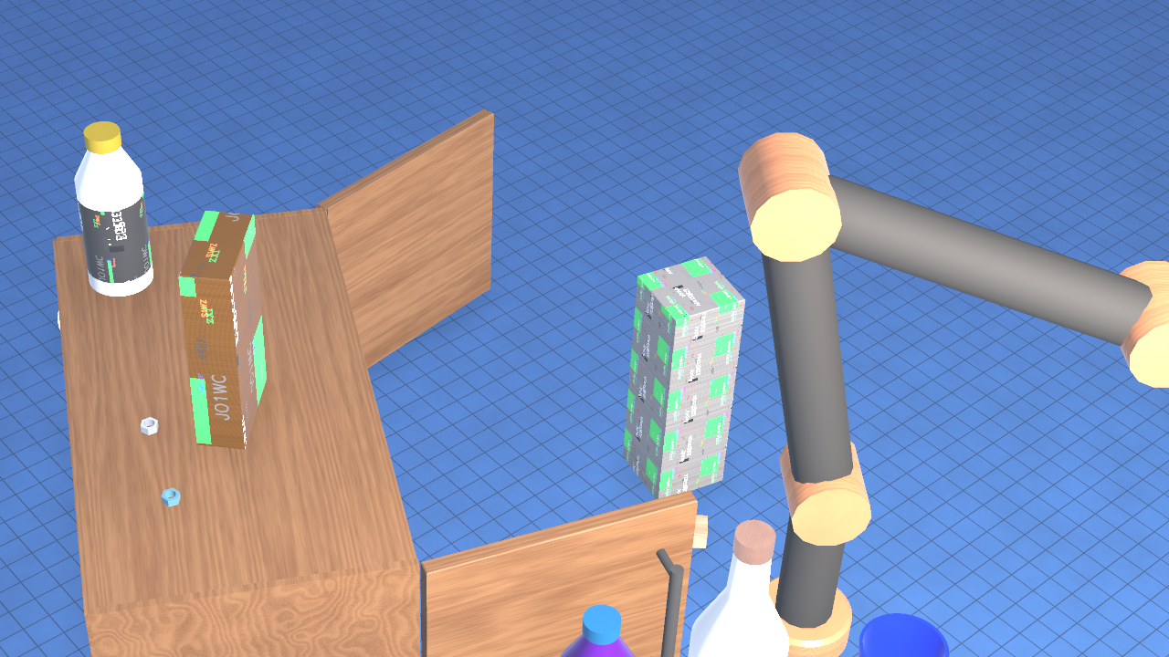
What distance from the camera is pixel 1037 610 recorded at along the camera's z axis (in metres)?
1.794

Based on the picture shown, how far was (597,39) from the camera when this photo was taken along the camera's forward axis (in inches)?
99.35

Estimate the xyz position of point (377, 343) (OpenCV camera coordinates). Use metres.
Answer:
(-0.211, 0.015, 1.997)

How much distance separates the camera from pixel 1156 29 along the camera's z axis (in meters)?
2.609

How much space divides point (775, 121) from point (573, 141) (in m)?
0.255

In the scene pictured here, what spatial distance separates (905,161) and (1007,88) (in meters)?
0.229

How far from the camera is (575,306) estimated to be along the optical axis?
210.3 cm

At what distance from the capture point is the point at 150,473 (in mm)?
1553

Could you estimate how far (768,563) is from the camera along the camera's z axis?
4.721 feet

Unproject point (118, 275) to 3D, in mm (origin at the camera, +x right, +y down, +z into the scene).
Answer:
(-407, -47, 1705)

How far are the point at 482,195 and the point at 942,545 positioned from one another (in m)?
0.586

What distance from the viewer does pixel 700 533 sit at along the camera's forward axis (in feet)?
5.979

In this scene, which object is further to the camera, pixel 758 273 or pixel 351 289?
pixel 758 273

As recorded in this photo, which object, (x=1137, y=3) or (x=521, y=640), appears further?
(x=1137, y=3)

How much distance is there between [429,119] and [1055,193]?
751 millimetres

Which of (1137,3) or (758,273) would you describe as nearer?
(758,273)

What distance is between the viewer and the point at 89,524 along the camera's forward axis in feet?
4.944
